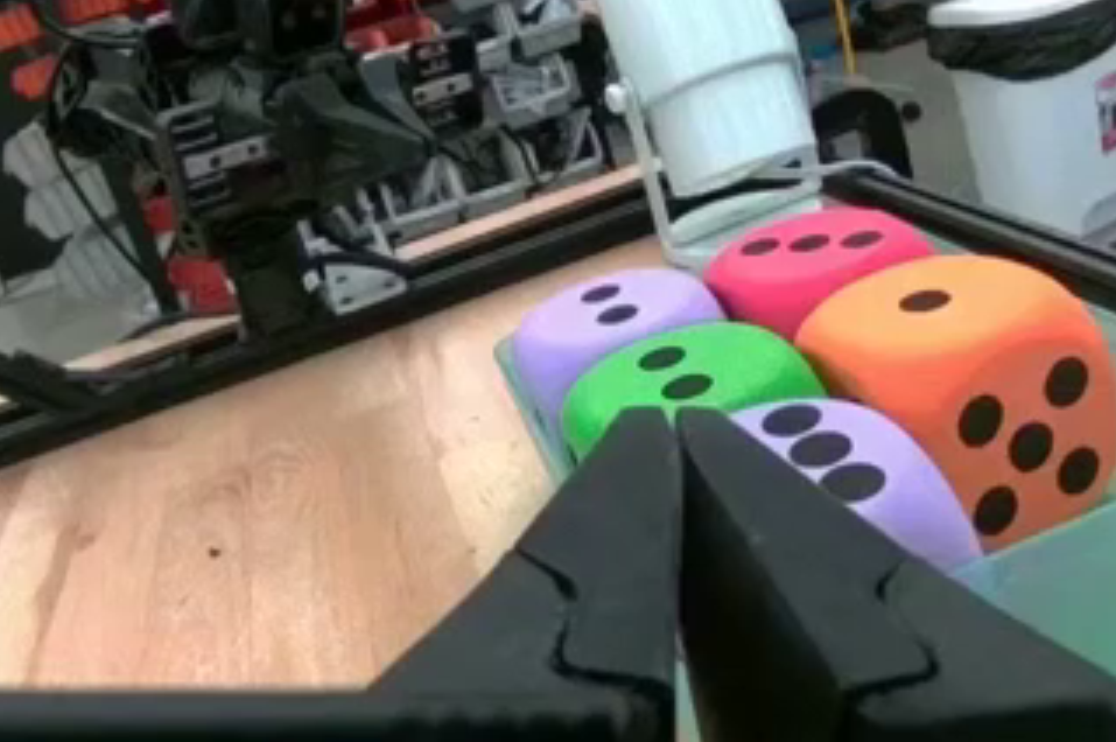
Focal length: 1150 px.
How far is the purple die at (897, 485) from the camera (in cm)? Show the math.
Real size ≈ 6.0 cm
Edges: (789, 403), (981, 549)
Apparent size = √((981 - 789)² + (549 - 403)²) = 241 px
Depth = focal length × real size / apparent size = 1150 × 6.0 / 241 = 28.6 cm
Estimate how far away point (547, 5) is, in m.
2.353
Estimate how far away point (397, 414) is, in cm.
61.5
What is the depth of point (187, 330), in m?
0.798
